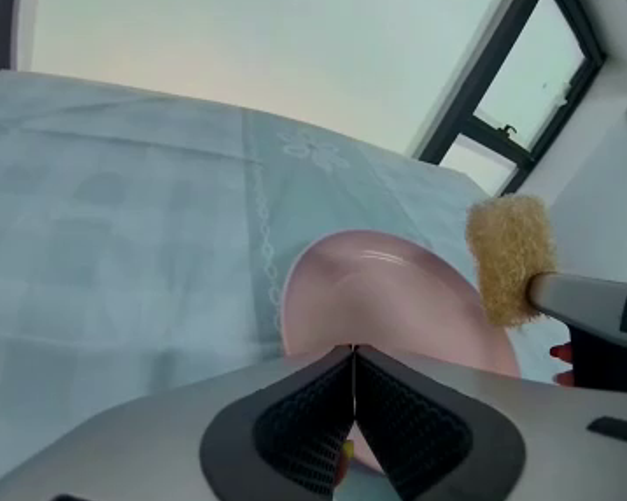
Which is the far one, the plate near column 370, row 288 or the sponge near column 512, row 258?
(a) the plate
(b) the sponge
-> a
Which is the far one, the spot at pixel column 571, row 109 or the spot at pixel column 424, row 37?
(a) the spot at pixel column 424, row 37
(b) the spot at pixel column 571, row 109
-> b
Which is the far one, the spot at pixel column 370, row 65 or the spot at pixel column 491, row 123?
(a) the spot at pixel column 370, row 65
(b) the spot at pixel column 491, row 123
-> b
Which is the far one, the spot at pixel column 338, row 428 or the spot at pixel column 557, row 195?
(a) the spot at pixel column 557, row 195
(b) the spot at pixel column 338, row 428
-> a
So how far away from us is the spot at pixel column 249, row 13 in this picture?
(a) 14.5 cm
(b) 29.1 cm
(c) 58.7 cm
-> c
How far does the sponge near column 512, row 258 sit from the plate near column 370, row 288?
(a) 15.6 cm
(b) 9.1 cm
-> a
